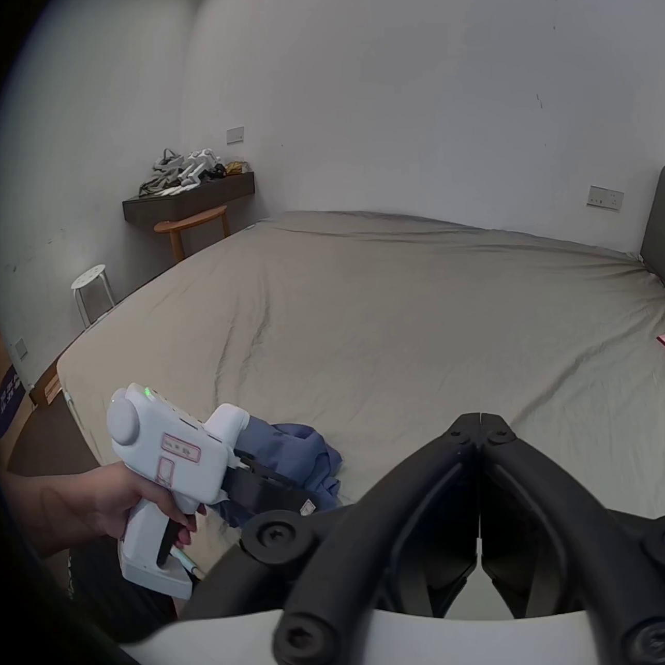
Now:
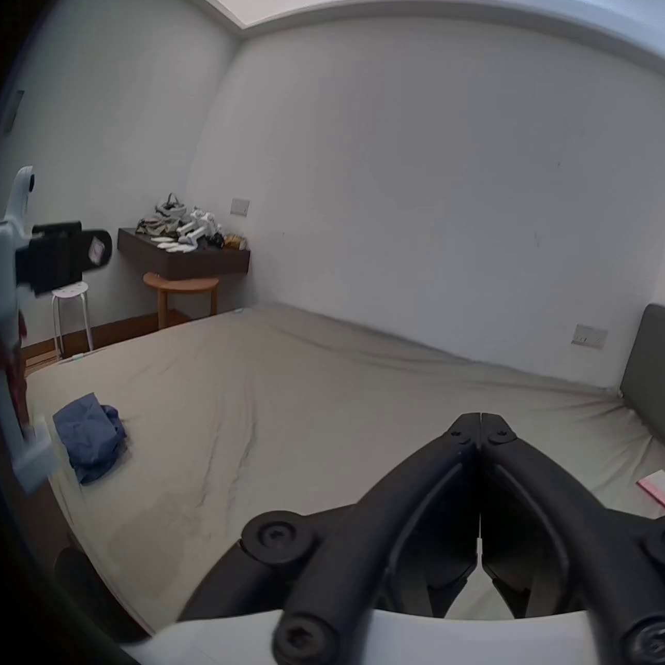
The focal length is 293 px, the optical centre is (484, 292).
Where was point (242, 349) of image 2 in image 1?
[256, 254]
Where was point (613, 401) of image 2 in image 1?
[633, 264]
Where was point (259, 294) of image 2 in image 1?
[268, 208]
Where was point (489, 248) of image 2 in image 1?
[490, 114]
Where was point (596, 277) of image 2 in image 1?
[607, 136]
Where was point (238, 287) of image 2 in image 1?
[248, 208]
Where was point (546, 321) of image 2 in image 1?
[558, 183]
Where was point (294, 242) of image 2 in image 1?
[294, 150]
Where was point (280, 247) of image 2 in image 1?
[282, 158]
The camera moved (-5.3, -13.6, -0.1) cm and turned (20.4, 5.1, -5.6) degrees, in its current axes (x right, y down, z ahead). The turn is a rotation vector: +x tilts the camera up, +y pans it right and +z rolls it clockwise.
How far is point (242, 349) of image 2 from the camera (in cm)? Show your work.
Match in image 1: (256, 254)
Lens distortion: too large to triangulate
Depth ~ 83.0 cm
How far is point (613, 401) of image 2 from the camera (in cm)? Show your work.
Match in image 1: (633, 264)
Lens distortion: too large to triangulate
Depth ~ 127.9 cm
